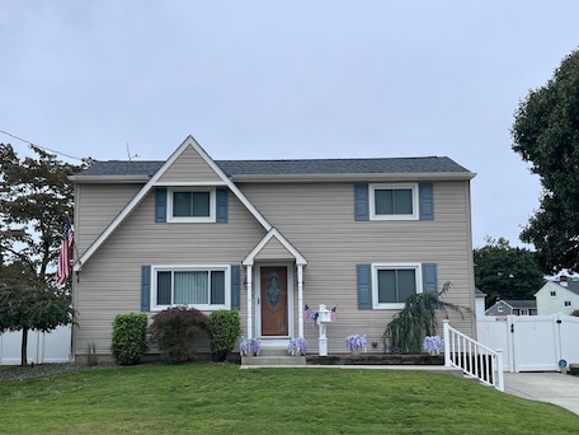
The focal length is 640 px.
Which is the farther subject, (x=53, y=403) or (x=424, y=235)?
(x=424, y=235)

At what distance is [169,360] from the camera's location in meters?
16.8

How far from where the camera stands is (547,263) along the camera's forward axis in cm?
3090

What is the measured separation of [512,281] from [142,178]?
6606 cm

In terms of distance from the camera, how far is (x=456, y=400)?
480 inches

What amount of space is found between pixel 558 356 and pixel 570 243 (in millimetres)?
12134

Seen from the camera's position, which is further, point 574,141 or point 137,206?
point 574,141

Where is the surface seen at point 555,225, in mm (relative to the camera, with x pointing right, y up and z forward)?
(12212, -385, 29833)

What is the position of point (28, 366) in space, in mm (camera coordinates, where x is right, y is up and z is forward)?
(-7038, -4025, 16967)

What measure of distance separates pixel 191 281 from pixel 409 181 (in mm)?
7002

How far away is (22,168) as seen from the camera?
26947mm

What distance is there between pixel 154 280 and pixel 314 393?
24.0 feet

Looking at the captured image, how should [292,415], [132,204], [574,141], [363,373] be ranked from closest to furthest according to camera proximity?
1. [292,415]
2. [363,373]
3. [132,204]
4. [574,141]

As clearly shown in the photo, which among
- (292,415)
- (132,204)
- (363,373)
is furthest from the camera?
(132,204)

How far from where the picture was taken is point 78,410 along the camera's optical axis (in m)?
11.4

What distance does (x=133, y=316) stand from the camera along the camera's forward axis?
56.0 feet

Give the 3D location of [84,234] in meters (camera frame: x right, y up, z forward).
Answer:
(-6.06, -0.51, 18.67)

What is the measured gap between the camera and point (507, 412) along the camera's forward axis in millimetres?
11580

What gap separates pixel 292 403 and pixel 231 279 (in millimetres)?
6883

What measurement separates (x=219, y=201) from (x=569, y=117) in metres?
16.8

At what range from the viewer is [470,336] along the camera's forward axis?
18.2 metres

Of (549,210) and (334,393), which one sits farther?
(549,210)

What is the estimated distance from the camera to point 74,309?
17.2m
